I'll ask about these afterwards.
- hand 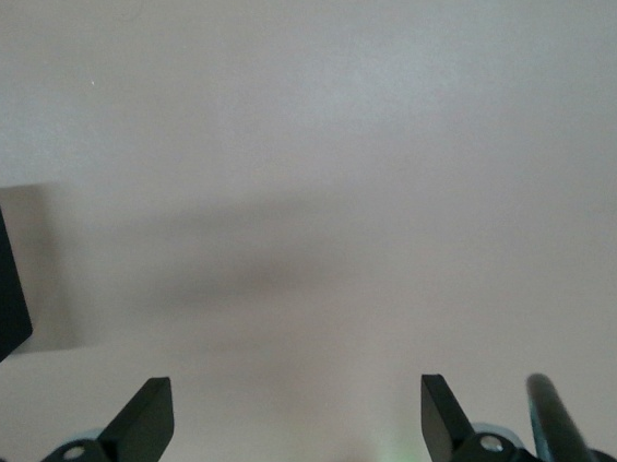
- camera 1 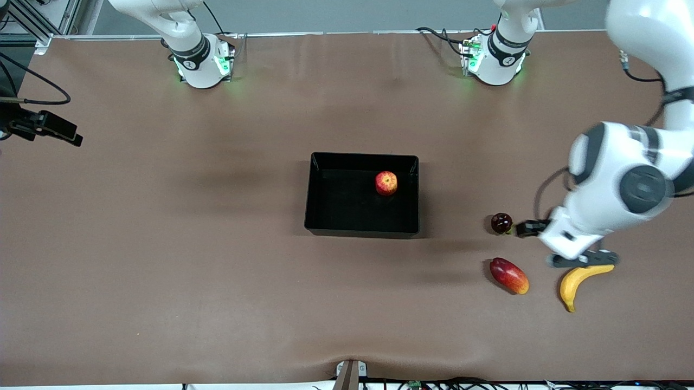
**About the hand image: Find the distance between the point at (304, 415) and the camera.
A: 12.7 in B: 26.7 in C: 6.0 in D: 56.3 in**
B

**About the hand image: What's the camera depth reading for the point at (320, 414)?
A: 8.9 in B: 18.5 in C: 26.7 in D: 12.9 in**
C

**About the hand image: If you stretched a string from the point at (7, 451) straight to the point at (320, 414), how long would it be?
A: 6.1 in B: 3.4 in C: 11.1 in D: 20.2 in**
D

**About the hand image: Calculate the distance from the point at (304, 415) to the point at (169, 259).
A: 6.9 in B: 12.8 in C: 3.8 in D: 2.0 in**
B

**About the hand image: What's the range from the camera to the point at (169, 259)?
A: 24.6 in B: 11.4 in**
A

